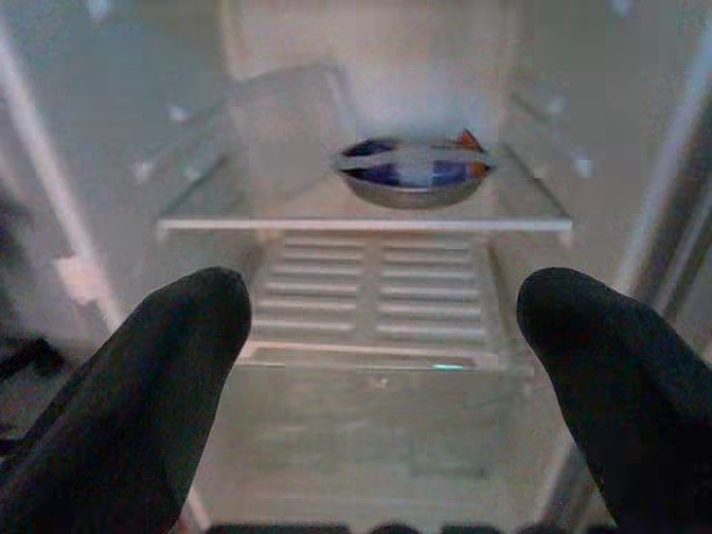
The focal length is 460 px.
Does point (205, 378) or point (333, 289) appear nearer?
point (205, 378)

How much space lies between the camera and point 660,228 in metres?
0.295

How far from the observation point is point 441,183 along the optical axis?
0.402 meters

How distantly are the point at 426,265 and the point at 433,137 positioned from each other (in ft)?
0.535

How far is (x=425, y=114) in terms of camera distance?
562mm

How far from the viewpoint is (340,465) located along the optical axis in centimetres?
63.0

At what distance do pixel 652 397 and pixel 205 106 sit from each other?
475mm

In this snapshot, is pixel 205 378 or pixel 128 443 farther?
pixel 205 378

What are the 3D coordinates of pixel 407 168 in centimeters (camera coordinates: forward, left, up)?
(41.6, -4.6, 9.1)

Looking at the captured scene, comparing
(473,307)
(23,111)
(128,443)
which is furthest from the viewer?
(473,307)

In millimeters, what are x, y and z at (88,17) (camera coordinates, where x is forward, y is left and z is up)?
(301, 178, 167)

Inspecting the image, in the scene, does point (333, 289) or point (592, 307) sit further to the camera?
point (333, 289)

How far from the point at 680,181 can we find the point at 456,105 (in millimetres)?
322

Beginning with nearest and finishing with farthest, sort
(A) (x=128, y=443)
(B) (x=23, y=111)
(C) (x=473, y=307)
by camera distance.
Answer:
1. (A) (x=128, y=443)
2. (B) (x=23, y=111)
3. (C) (x=473, y=307)

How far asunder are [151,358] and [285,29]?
54.9cm

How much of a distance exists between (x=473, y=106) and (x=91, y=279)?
0.449 meters

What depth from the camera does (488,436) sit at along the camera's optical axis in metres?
0.574

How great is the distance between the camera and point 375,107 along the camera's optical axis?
1.846ft

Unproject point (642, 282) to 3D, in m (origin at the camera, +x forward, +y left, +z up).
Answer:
(0.317, -0.200, -0.010)

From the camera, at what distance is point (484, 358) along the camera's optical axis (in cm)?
46.6

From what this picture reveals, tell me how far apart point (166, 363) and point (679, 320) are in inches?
13.03

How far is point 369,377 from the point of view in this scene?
1.750 feet

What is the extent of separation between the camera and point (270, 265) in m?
0.616
